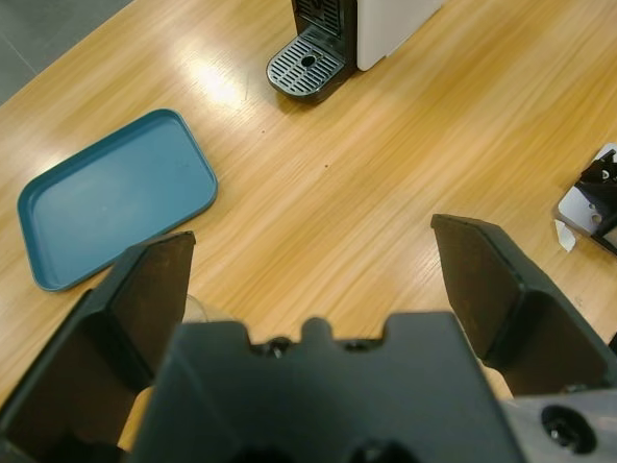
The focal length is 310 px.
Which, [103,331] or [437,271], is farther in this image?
[437,271]

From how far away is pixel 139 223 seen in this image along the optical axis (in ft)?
1.24

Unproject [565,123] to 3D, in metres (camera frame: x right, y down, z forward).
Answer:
(0.293, -0.123, 0.352)

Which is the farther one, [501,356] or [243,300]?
[243,300]

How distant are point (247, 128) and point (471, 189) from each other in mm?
280

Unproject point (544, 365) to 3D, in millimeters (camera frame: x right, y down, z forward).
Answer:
(56, 32, 70)

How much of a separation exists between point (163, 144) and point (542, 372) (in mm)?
452

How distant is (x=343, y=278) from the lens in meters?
0.32

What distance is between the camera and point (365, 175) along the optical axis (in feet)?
1.19

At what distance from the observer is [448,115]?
37.7cm

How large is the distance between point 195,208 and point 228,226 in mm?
51

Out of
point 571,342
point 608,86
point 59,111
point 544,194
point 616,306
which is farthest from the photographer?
point 59,111

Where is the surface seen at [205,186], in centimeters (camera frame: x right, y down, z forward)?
(-12.6, -5.5, 38.6)

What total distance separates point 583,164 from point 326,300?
12.41 inches

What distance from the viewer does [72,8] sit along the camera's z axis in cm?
187.3

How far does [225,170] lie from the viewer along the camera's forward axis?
39.2 centimetres

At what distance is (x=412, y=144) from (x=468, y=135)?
6.5 cm

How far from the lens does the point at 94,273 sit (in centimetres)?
35.5

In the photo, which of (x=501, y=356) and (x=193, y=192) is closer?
(x=501, y=356)

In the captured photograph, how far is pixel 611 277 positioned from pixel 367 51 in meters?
0.36

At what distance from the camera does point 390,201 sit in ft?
1.14

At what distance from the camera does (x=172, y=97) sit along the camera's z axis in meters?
0.45

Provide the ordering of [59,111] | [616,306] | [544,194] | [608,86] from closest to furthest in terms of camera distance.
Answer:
[616,306] < [544,194] < [608,86] < [59,111]
